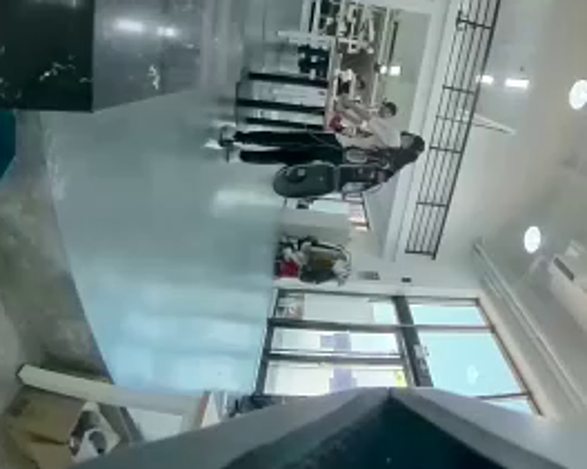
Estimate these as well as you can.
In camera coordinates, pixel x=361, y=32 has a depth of 6.37 m.
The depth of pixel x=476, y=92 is 6.30 m.
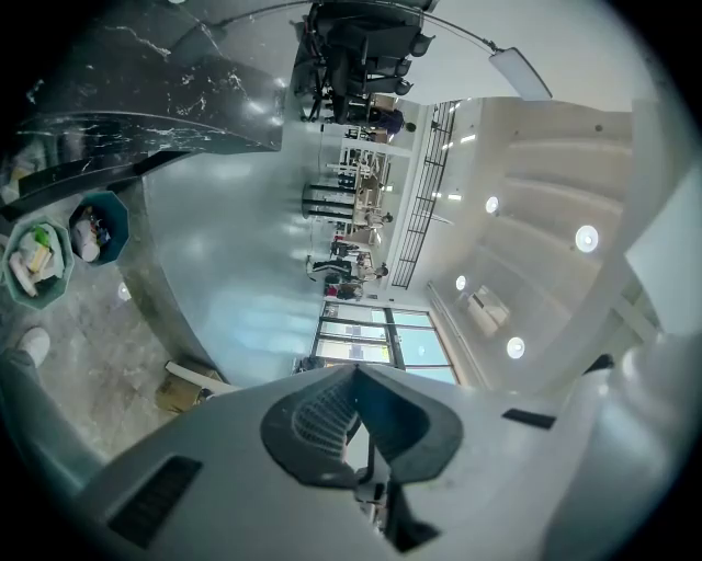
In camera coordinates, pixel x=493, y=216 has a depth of 5.04 m.
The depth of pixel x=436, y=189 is 5.74 m.
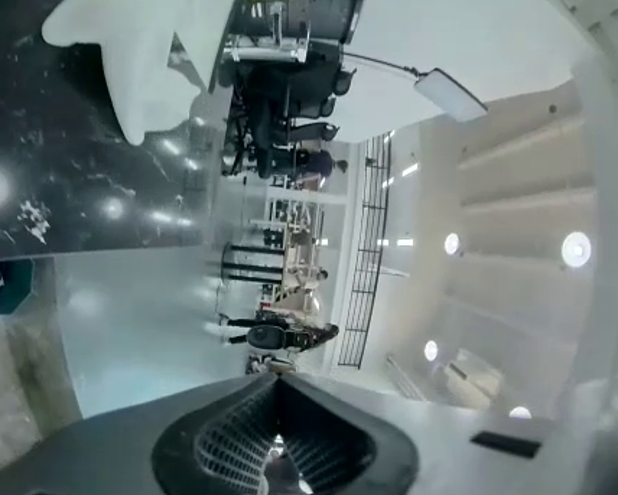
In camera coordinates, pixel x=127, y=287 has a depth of 0.78 m.
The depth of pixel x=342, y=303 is 7.00 m.
